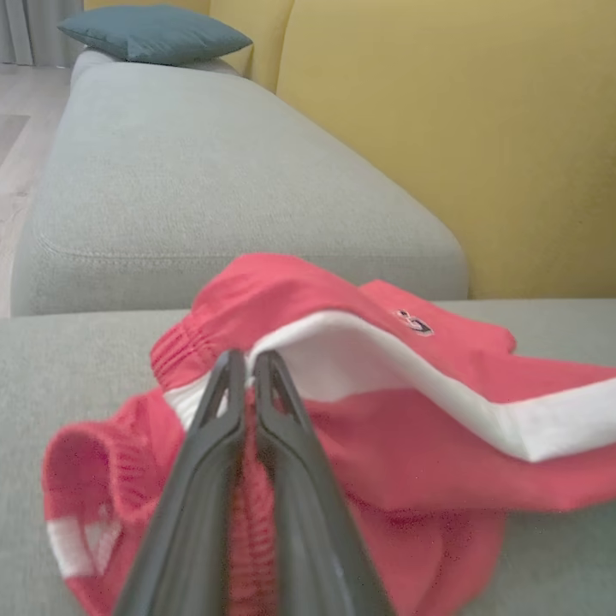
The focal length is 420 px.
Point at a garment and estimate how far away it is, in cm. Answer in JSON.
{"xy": [427, 429], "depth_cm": 14.1}
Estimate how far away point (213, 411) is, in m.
0.086
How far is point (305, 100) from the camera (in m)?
1.107
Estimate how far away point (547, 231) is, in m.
0.500
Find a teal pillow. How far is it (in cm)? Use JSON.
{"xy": [155, 32], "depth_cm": 125.1}
